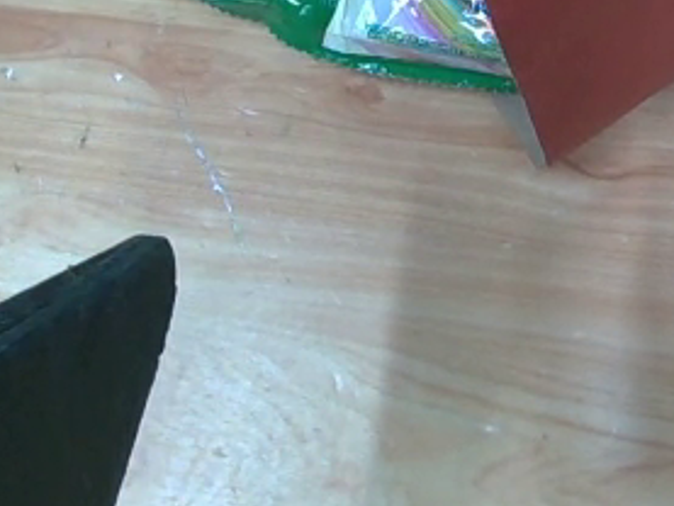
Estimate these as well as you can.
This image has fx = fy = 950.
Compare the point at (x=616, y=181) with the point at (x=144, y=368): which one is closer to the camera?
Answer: the point at (x=144, y=368)
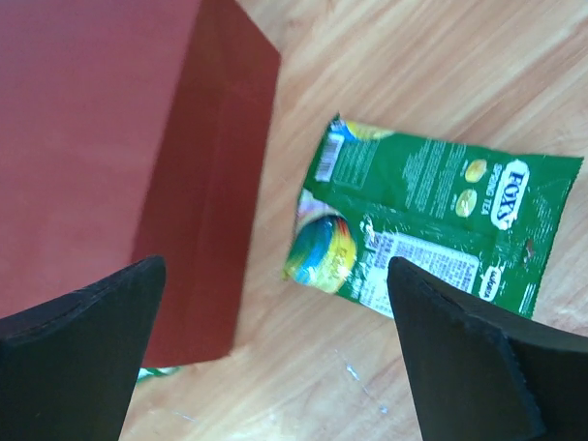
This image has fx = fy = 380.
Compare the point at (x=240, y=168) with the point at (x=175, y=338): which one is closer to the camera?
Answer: the point at (x=175, y=338)
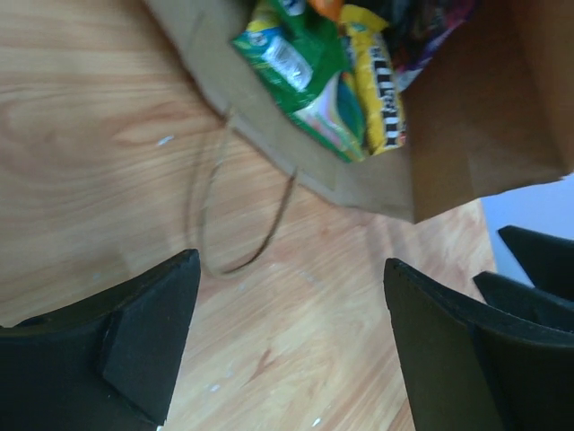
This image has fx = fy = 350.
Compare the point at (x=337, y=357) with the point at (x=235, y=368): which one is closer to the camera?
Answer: the point at (x=235, y=368)
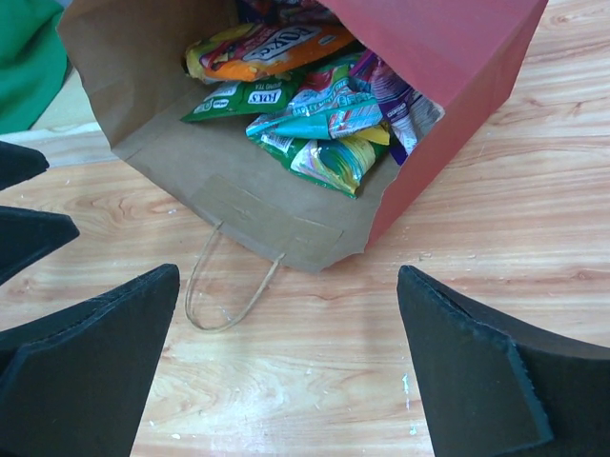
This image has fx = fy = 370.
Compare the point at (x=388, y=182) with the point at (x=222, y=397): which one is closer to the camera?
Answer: the point at (x=222, y=397)
